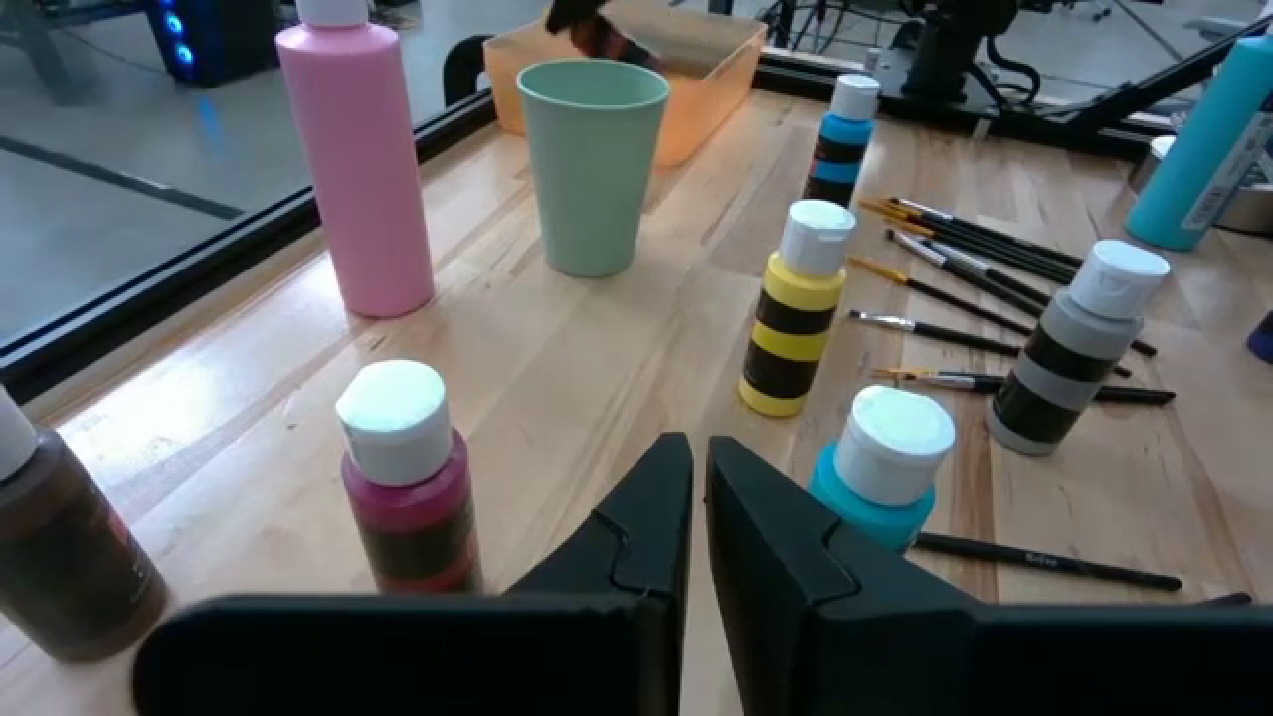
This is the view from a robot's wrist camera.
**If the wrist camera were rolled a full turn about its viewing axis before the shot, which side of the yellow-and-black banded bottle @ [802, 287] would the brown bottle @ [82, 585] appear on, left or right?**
left

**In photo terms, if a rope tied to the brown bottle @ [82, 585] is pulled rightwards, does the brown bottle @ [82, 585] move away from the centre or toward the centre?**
toward the centre

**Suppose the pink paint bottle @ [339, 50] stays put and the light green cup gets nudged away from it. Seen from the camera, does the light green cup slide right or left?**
right

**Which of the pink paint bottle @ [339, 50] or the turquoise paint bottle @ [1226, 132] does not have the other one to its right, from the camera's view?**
the turquoise paint bottle

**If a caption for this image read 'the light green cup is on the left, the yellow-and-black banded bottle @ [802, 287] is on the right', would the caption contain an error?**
no

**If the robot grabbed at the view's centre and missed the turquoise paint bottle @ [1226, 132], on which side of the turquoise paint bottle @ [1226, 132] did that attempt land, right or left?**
left

